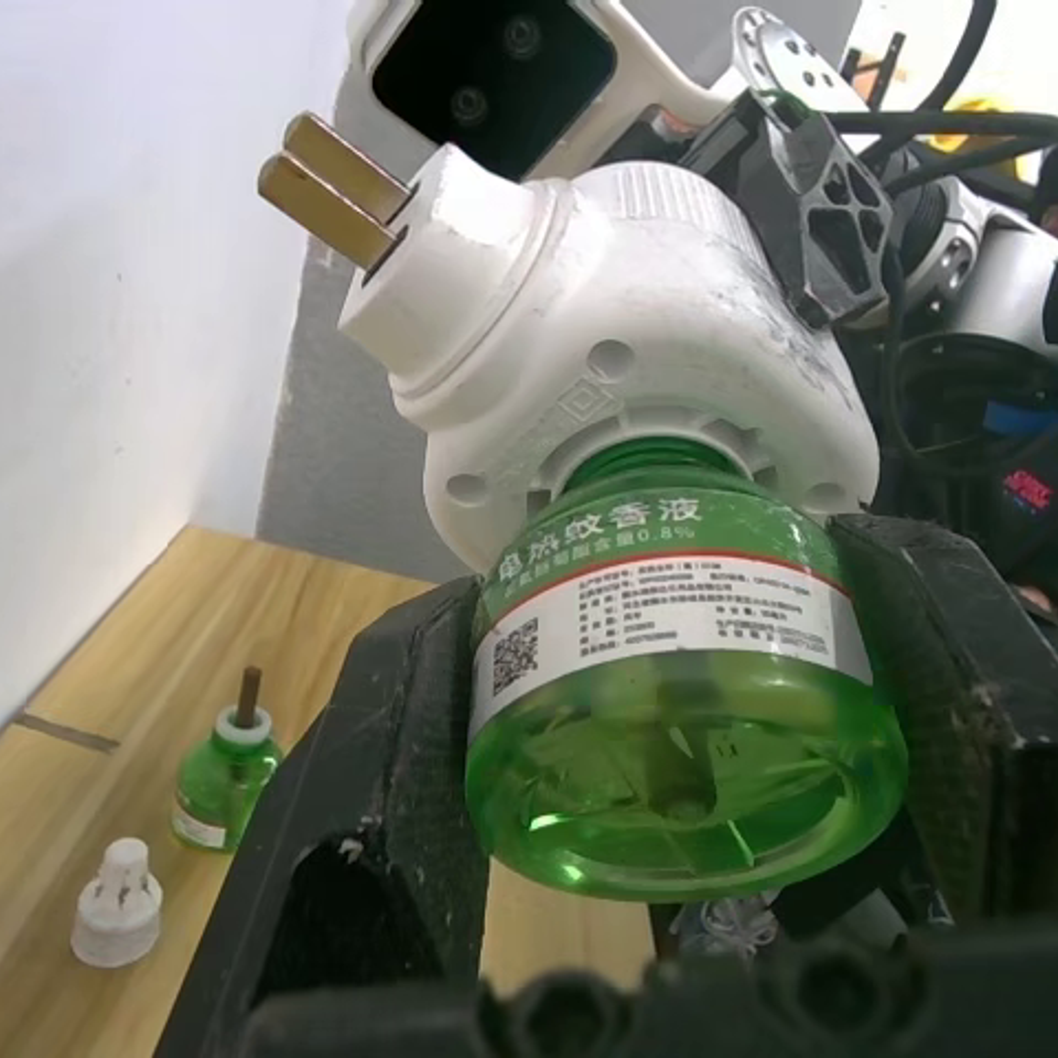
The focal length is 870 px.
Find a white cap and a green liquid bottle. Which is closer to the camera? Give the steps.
White cap: pixel (117, 904), depth: about 27.3 cm
Green liquid bottle: pixel (679, 662), depth: about 7.1 cm
Comparison: 7.1 < 27.3
Closer: green liquid bottle
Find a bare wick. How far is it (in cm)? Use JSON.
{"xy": [250, 697], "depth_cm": 33.2}
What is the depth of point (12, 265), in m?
0.28
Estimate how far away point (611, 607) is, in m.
0.08
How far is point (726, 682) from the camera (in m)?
0.07
